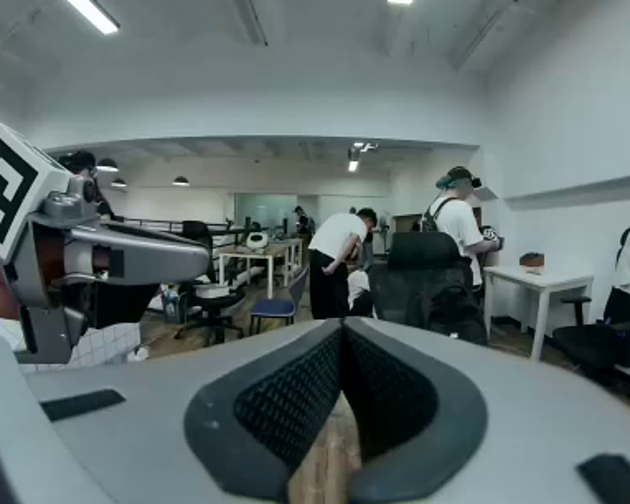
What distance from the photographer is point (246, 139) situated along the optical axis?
2.71m

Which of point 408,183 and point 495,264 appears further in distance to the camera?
point 408,183

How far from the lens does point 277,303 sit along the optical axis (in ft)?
7.60

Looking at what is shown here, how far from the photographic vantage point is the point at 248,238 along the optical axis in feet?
11.94

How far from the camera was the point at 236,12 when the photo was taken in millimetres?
1880

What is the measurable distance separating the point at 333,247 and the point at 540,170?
2096 millimetres

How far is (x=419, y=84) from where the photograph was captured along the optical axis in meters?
2.35

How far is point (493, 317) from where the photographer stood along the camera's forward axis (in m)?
2.58

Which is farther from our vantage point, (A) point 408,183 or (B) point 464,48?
(A) point 408,183

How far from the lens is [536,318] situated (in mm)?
2028

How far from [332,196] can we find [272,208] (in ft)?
4.34

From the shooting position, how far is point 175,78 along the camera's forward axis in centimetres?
257.0

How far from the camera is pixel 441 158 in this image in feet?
12.94

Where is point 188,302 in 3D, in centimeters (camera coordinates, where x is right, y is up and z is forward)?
(-121.7, -51.5, 235.3)

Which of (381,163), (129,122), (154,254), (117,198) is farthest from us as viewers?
(117,198)

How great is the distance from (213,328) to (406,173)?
15.111 ft

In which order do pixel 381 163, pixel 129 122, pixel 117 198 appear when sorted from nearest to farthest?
1. pixel 129 122
2. pixel 381 163
3. pixel 117 198

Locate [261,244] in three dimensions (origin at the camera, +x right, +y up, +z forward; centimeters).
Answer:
(-77.8, 9.7, 362.0)

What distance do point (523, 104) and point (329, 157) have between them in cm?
390.6

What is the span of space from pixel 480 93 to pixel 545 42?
1133 mm

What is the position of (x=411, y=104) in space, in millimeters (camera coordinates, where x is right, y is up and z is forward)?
(1118, 1693, 2410)

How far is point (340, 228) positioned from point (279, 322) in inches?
55.56

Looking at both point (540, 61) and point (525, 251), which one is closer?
point (540, 61)
